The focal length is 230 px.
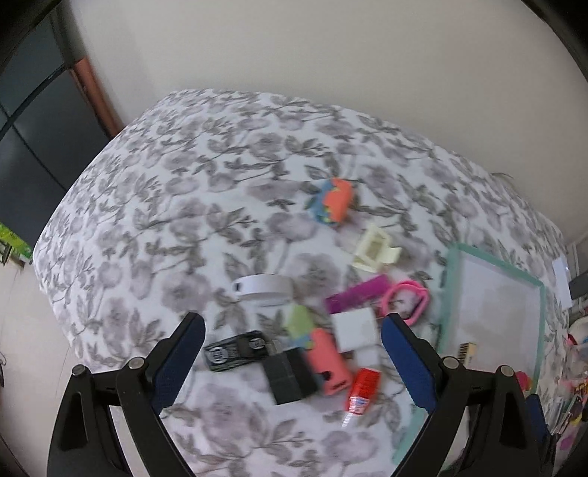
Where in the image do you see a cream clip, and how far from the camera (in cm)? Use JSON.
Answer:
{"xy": [375, 249], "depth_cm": 25.7}

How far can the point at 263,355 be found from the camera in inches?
8.50

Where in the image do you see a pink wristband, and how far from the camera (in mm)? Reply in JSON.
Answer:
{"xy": [404, 299], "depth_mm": 251}

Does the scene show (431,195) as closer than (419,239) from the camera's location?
No

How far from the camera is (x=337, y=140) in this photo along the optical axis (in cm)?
38.9

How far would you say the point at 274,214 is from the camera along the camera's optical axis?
31.4 centimetres

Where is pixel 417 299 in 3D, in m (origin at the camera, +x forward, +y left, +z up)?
(0.249, -0.154, -0.074)

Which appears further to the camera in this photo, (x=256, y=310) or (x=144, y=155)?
(x=144, y=155)

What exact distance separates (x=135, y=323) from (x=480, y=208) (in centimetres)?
58.2

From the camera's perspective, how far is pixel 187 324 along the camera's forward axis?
9.4cm

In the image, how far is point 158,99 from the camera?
0.718 meters

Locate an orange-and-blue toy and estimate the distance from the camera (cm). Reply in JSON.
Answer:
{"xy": [331, 201], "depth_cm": 29.8}

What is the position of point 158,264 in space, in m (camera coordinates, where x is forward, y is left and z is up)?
(0.285, 0.194, -0.034)

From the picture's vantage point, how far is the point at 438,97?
33.3cm

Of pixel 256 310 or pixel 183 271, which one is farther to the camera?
pixel 183 271

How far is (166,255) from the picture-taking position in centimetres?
29.0

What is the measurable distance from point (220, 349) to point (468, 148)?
586 mm

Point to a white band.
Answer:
(262, 286)

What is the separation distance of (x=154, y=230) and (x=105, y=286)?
5.01 inches

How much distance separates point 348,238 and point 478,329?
229mm

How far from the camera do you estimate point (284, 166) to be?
0.359 m
